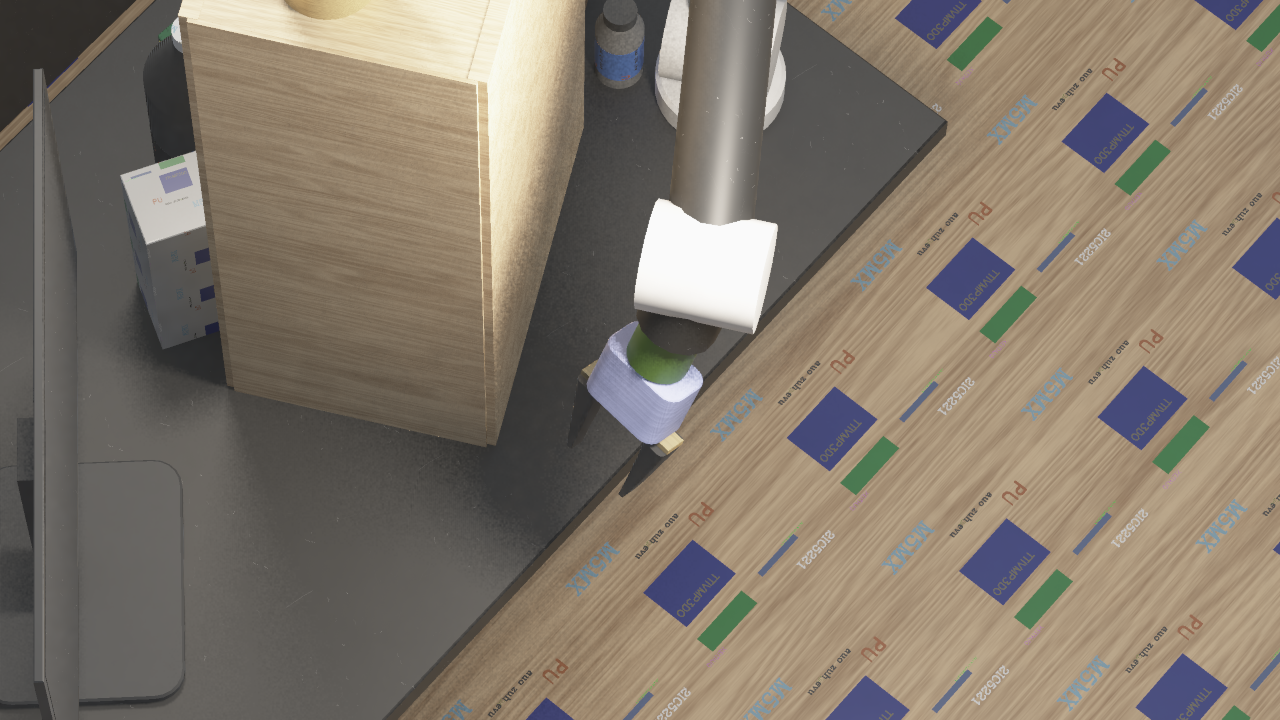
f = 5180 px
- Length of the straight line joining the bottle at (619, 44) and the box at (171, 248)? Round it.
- roughly 0.5 meters
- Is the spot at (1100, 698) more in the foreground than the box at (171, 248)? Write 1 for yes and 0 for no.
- 0
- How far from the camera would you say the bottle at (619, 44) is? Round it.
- roughly 4.5 meters
